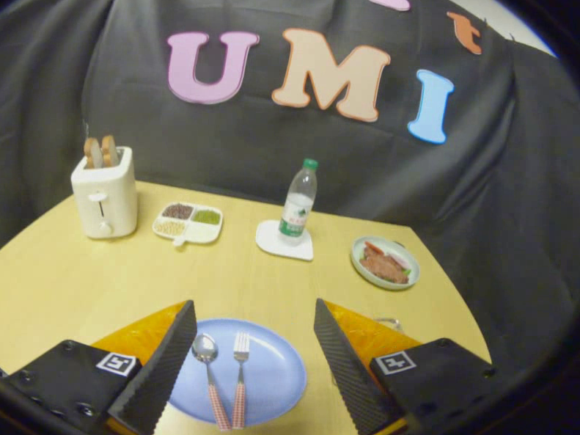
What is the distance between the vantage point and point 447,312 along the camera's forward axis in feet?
1.44

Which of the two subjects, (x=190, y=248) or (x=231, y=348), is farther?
(x=190, y=248)

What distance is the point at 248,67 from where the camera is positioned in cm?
59.2

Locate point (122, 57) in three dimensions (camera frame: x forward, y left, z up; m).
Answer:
(0.504, 0.574, 0.662)

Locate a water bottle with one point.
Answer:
[298,202]

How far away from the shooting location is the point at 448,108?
655 millimetres

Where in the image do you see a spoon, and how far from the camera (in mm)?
(208, 370), 245 mm

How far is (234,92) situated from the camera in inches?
24.78

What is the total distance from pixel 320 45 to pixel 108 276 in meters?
0.89

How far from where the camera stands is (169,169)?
74.3 cm

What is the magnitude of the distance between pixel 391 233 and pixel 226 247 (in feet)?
1.81

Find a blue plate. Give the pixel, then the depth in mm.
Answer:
(274,370), 271 mm

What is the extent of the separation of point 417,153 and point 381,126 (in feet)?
0.58

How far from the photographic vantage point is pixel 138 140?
68.1 cm

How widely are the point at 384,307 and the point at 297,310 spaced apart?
0.19 meters

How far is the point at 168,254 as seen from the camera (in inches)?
17.69

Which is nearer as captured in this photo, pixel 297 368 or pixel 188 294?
pixel 297 368

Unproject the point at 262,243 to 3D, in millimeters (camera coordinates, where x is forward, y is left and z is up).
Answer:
(560, 63, -72)

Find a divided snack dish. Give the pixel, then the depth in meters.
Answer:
(188, 224), 0.538 meters

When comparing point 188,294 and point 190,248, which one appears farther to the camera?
point 190,248

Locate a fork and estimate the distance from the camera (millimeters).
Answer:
[240, 377], 250 millimeters

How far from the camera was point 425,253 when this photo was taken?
693mm

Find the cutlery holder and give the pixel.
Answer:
(389, 321)
